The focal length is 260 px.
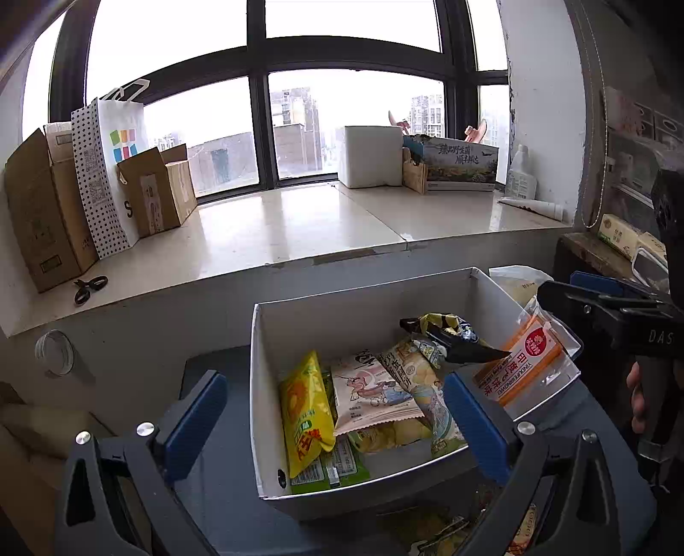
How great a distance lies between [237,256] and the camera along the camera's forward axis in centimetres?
36.6

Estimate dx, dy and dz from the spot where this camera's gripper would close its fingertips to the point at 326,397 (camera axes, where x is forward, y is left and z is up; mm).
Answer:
(112, 10, -64)

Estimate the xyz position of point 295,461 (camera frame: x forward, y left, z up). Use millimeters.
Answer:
(224, 41, -165)

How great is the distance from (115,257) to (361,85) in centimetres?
89.8

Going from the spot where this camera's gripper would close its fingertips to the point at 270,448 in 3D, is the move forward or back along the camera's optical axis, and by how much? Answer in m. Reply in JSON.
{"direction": "forward", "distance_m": 0.052}

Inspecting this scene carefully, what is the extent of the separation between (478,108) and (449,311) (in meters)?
0.888

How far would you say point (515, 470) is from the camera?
4.6cm

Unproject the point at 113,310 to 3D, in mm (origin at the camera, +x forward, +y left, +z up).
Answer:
(292, 340, -21)

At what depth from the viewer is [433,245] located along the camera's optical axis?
1.267 ft

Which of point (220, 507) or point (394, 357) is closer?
point (220, 507)

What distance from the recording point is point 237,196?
731 mm

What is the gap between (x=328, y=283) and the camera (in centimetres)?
37.3

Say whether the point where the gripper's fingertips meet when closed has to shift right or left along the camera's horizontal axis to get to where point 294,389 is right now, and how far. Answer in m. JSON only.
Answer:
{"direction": "left", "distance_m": 0.047}

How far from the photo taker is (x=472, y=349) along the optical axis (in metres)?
0.239

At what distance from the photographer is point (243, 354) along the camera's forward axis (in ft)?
1.245

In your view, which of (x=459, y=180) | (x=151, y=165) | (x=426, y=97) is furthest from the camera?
(x=426, y=97)

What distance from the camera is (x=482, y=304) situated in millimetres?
314

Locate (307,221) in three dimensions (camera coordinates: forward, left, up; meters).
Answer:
(0.468, 0.055, 0.137)

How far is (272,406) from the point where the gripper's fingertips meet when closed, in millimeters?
151

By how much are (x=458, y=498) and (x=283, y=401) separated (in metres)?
0.229

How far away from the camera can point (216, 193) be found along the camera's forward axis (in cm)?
74.7

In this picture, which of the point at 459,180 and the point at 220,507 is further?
the point at 459,180

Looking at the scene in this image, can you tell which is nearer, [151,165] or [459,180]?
[151,165]

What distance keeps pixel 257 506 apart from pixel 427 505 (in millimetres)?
171

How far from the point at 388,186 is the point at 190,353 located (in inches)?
25.54

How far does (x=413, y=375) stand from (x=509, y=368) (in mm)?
108

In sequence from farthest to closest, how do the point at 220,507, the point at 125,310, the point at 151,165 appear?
1. the point at 151,165
2. the point at 125,310
3. the point at 220,507
